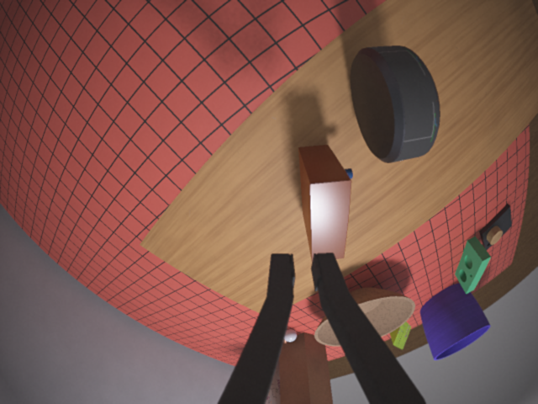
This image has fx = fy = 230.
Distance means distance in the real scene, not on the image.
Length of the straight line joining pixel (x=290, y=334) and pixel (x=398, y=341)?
264 millimetres
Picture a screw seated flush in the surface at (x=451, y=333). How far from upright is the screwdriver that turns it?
89°
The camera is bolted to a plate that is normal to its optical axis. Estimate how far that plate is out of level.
34°
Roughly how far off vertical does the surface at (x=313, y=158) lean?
0°
